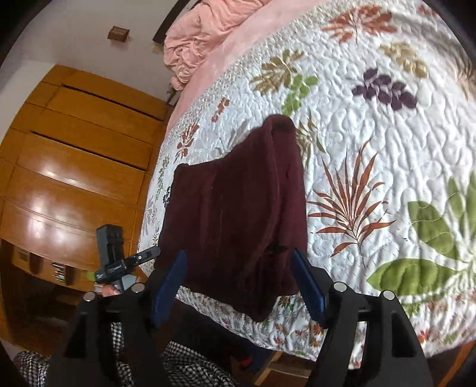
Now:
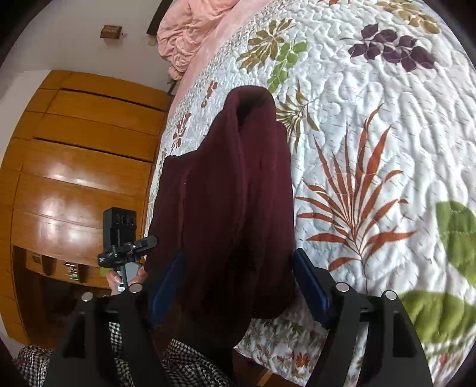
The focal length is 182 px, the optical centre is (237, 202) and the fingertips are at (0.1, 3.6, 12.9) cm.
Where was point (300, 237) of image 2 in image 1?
[311, 231]
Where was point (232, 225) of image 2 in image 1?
[268, 224]
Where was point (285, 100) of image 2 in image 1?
[298, 126]
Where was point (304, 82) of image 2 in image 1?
[315, 113]
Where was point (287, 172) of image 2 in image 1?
[302, 183]
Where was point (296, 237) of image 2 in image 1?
[308, 231]
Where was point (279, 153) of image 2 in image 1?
[298, 169]
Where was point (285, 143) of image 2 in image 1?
[300, 161]
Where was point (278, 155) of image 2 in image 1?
[297, 169]
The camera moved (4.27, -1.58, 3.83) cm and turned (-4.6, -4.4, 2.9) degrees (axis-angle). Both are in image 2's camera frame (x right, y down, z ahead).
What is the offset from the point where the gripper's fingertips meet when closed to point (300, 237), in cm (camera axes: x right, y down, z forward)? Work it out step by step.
In image 1: (311, 231)
Lens distortion: too large to triangulate
Depth ≈ 13.6 cm
Right of the camera ≈ 4.9 cm
Down from the camera ≈ 2.7 cm
Offset = (right, down, depth) - fingertips = (4.9, 2.7, 13.6) - (0.1, 3.6, 12.9) = (4.8, -0.9, 0.7) cm
If I closed now, would that point be between the fingertips? maybe
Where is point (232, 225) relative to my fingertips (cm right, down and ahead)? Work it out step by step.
In image 1: (268, 224)
Lens distortion: small
Corrected for the turn = (268, 224) rotated by (4.6, 4.4, -2.9) degrees = (283, 208)
Disparity in x = 283 - 232 = 51 px
Pixels from centre = 283 - 237 = 46 px
Depth = (focal length * move right - pixels from centre * move ahead) / disparity = (182 * 4.27 - 46 * 3.83) / 51 = (777.14 - 176.18) / 51 = 600.96 / 51 = 11.8 cm
Right of the camera = (x - centre x) * depth / focal length = (232 - 237) * 11.8 / 182 = -0.3 cm
Down from the camera = (y - centre y) * depth / focal length = (225 - 202) * 11.8 / 182 = 1.5 cm
Offset = (right, down, depth) - fingertips = (-0.3, 1.5, 11.8) - (0.1, 3.6, 12.9) = (-0.4, -2.1, -1.1) cm
If I closed now, would that point be between the fingertips? no
